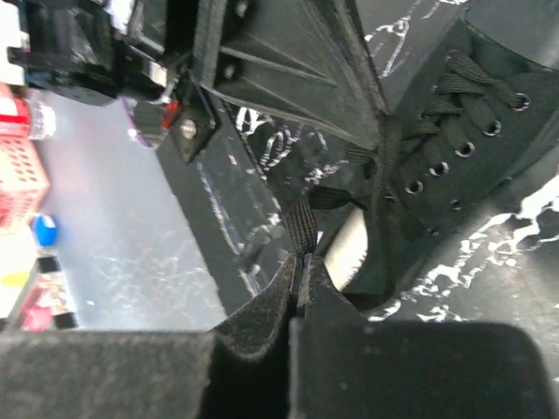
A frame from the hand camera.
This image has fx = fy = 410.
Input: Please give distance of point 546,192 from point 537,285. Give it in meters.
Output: 0.054 meters
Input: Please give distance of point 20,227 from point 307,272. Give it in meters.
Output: 0.849 meters
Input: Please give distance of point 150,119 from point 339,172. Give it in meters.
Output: 0.285 meters
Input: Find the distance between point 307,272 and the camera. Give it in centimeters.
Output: 12.0 centimeters
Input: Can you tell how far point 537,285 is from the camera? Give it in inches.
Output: 8.7 inches
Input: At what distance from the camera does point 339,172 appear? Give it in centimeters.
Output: 31.6 centimeters
